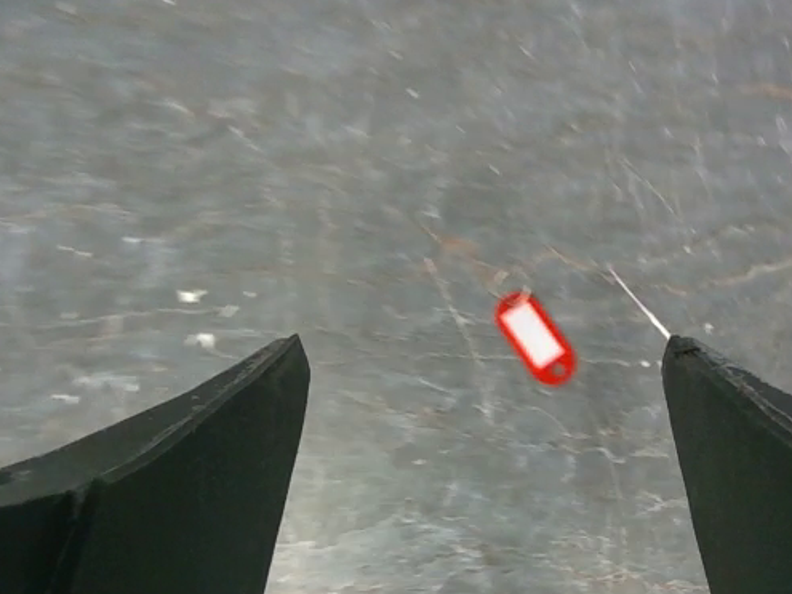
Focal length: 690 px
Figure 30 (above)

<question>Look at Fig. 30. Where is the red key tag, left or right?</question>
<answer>right</answer>
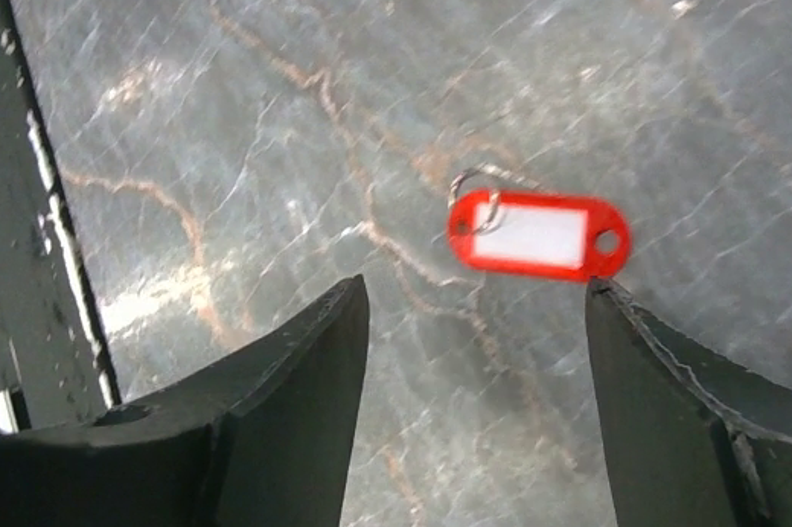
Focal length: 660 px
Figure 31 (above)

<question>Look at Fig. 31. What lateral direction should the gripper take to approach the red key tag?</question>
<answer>right</answer>
